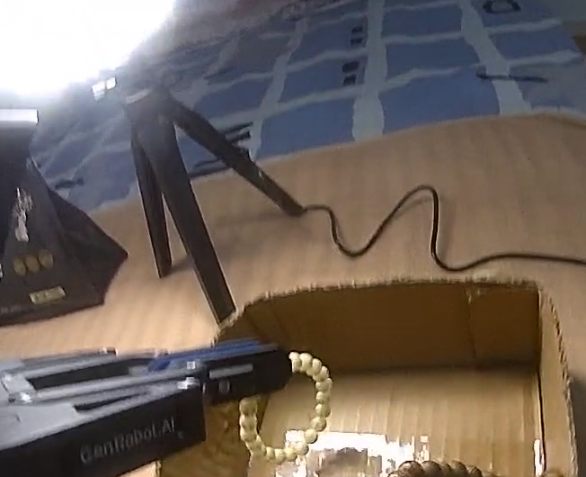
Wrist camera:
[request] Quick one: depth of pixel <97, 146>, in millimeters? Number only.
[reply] 842
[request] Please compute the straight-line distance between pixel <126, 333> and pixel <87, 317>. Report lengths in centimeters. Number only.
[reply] 6.3
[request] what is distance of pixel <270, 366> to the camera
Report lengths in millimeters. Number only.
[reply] 211
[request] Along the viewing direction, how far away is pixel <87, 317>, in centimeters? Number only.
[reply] 46.6
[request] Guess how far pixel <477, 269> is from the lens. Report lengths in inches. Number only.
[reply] 13.6
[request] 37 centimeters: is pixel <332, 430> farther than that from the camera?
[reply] No.
